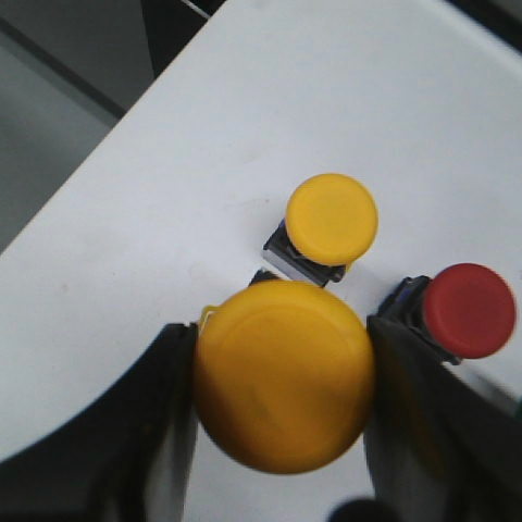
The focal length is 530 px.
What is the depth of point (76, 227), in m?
0.275
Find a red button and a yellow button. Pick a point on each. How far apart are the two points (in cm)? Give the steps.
Red button: at (468, 299), depth: about 21.5 cm
Yellow button: at (284, 367), depth: about 10.8 cm
Gap in the image plane: about 7.5 cm
Depth gap = 21.5 - 10.8 = 10.7 cm
Straight-line distance = sqrt(gap in the image plane^2 + depth gap^2) = sqrt(7.5^2 + 10.7^2) = 13.1 cm
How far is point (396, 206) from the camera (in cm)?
30.3
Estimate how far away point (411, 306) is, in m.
0.242
